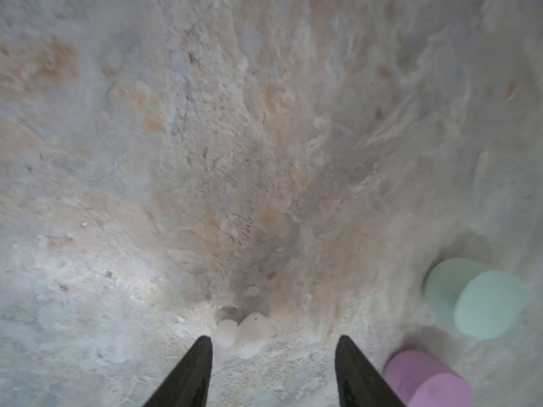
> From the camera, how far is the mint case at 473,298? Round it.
Looking through the camera, the mint case at 473,298 is about 5 inches away.
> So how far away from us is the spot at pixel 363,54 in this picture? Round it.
Along the camera's viewing axis, the spot at pixel 363,54 is 4 inches out.
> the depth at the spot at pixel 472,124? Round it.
Seen from the camera, the spot at pixel 472,124 lies at a depth of 5 inches.
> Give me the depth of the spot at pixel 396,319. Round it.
The picture puts the spot at pixel 396,319 at a depth of 6 inches.
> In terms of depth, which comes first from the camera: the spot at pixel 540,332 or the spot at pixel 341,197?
Looking at the spot at pixel 540,332 and the spot at pixel 341,197, the camera sits closer to the spot at pixel 341,197.
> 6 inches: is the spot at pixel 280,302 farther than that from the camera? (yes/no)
No
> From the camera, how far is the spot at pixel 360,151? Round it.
Measured from the camera, the spot at pixel 360,151 is 5 inches away.
